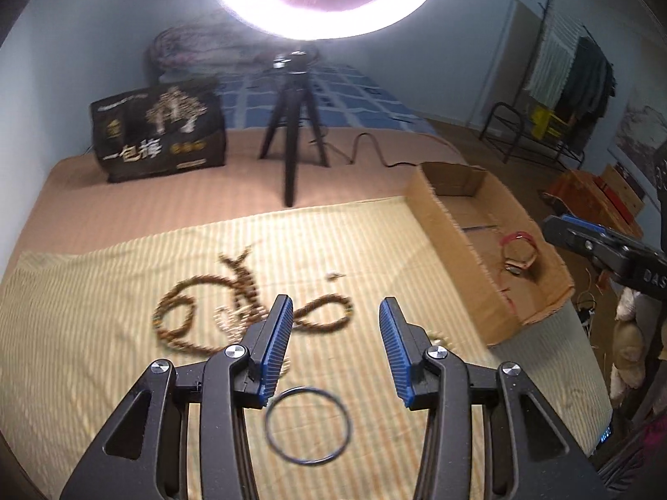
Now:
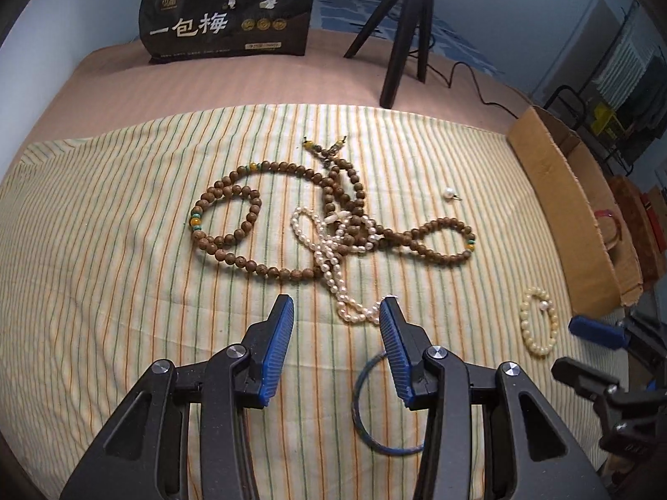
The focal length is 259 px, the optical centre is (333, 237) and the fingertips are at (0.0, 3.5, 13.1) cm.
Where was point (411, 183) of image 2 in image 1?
[300, 273]
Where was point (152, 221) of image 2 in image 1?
[131, 321]
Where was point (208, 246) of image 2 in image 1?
[167, 336]
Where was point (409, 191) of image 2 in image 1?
[297, 280]
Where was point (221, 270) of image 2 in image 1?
[177, 351]
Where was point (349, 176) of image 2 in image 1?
[250, 279]
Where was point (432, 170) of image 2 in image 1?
[319, 256]
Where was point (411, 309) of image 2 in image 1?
[299, 365]
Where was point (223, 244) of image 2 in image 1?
[176, 334]
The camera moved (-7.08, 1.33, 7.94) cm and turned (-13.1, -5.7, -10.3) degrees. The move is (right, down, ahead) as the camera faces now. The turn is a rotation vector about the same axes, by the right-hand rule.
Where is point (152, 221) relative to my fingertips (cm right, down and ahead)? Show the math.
Same point in image 1: (131, 321)
Lens distortion: too large to triangulate
Estimated depth ~ 14.2 cm
Right of the camera ~ -12.1 cm
Down from the camera ~ -1.1 cm
From the fingertips = (right, down, depth) - fingertips = (-12.1, -1.1, 14.2) - (0.0, 3.5, 13.1) = (-12.1, -4.6, 1.1) cm
Would the fingertips close on that exact spot? no
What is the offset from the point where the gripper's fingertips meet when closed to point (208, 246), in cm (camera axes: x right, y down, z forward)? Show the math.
Same point in image 1: (167, 336)
Lens distortion: too large to triangulate
Estimated depth ~ 13.6 cm
Right of the camera ~ -7.2 cm
Down from the camera ~ 0.5 cm
From the fingertips = (right, down, depth) - fingertips = (-7.2, 0.5, 13.6) - (0.0, 3.5, 13.1) = (-7.2, -3.0, 0.5) cm
Would the fingertips close on that exact spot? no
